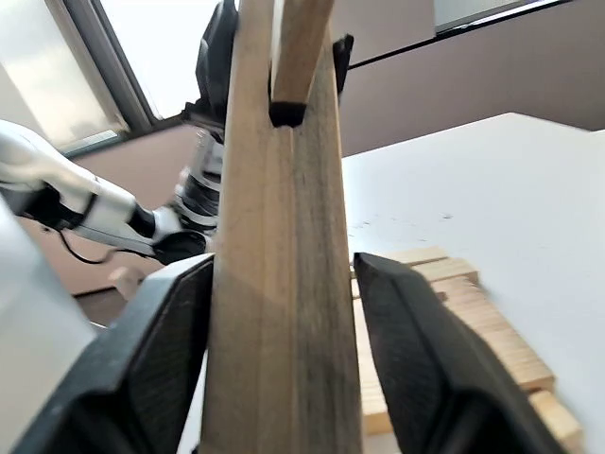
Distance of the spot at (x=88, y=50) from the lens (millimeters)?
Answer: Depth: 1202 millimeters.
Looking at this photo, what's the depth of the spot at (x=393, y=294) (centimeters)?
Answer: Maybe 7.3 centimeters.
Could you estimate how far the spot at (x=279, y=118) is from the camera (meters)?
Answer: Approximately 0.100 meters.
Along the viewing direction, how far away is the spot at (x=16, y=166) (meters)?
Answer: It's 0.281 meters away.
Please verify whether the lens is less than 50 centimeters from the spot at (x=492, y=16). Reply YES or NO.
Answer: NO
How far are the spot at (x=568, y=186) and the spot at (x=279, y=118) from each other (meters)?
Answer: Straight line: 0.563 meters.
